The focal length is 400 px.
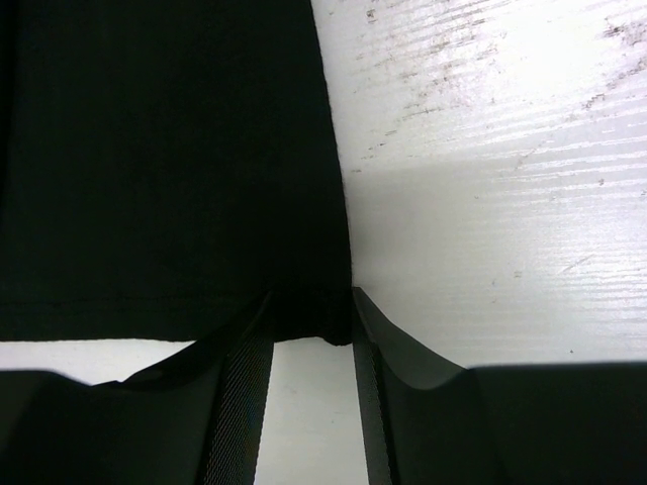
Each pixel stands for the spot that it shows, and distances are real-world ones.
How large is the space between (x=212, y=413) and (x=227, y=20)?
0.128m

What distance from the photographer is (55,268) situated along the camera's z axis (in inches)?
7.62

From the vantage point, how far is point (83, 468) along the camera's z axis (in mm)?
41

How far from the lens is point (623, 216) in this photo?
0.120 metres

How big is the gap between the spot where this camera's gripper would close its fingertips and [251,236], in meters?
0.034

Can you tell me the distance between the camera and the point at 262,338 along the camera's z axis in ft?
0.404

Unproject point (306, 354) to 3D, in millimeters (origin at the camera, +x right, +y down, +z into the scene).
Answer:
(-8, 45, 167)

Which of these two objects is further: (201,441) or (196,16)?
(196,16)

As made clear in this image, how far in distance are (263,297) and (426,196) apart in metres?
0.066

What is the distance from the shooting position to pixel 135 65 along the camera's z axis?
0.152m

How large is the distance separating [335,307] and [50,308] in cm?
15.5

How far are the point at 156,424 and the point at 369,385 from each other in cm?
5.5

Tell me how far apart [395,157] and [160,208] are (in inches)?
3.89

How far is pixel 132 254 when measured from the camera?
0.177m

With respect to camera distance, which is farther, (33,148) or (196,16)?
(33,148)

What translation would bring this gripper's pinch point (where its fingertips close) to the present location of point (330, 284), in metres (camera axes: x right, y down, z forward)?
(0.007, -0.005, 0.003)

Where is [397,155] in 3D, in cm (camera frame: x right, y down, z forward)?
(2.4, -3.1, 13.4)

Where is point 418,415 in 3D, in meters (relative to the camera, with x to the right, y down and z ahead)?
(0.011, 0.020, 0.047)

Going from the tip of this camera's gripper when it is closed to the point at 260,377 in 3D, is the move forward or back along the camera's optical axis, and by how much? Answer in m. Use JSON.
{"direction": "back", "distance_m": 0.031}

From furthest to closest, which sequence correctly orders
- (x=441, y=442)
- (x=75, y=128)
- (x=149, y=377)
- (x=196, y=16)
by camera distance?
(x=75, y=128), (x=196, y=16), (x=149, y=377), (x=441, y=442)

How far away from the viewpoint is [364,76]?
0.427ft

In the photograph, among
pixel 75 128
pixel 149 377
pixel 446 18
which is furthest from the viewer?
pixel 75 128

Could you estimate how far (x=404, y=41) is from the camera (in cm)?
12.4

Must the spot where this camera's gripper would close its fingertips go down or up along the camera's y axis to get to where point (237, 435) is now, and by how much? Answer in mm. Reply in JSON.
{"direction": "down", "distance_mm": 24}

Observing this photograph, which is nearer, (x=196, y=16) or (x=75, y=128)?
(x=196, y=16)

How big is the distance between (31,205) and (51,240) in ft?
0.062

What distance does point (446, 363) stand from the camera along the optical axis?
0.261 ft
